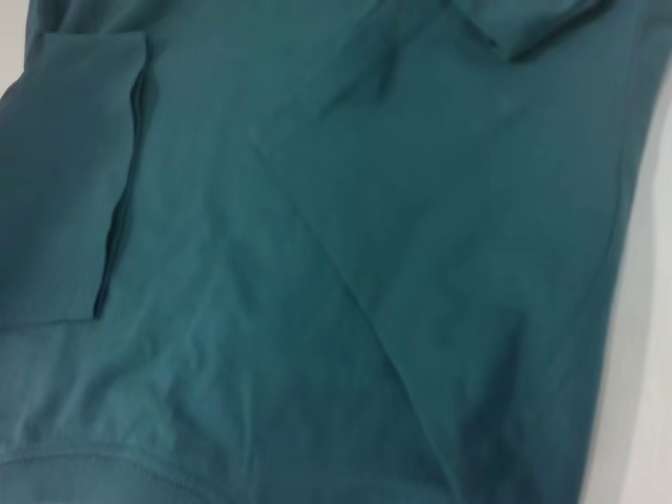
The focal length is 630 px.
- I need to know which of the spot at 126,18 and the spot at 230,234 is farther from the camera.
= spot at 126,18
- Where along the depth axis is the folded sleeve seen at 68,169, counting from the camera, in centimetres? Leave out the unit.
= 38.8
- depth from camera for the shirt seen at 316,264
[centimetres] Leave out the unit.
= 29.6
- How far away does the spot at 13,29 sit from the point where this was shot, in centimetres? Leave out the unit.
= 50.8
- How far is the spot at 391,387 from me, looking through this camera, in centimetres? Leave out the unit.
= 25.9
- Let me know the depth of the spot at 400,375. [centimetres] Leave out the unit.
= 25.8
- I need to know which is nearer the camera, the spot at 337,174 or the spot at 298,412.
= spot at 298,412
